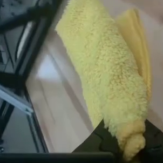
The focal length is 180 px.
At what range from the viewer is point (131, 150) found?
0.068m

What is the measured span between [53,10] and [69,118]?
0.262 meters

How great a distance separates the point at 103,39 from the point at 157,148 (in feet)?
0.224

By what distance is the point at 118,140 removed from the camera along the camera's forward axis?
71 mm

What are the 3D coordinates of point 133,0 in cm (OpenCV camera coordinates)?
(7.5, -11.8, 25.1)

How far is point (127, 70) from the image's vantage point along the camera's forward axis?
0.287 ft

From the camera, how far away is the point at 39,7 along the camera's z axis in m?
0.426

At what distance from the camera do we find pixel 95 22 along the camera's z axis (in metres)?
0.114

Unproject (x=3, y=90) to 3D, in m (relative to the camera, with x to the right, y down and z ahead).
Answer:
(-0.194, 0.024, 0.464)

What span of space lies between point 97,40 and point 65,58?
0.885 feet

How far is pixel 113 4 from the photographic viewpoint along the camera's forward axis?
28.2 centimetres

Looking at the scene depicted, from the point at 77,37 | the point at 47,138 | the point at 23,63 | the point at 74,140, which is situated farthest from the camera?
the point at 23,63

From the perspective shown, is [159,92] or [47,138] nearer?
[159,92]

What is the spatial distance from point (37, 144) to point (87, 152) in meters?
0.409

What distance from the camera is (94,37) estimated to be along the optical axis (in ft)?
0.363

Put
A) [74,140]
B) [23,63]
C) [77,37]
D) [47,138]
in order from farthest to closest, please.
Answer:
1. [23,63]
2. [47,138]
3. [74,140]
4. [77,37]

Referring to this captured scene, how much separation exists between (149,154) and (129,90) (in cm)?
3.1

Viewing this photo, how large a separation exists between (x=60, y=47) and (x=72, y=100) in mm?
130

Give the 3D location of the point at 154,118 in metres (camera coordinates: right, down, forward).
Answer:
(0.085, 0.043, 0.196)

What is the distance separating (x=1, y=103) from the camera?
1.949 feet

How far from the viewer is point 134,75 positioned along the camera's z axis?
86 mm

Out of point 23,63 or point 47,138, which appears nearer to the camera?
point 47,138

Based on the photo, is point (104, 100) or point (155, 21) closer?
point (104, 100)
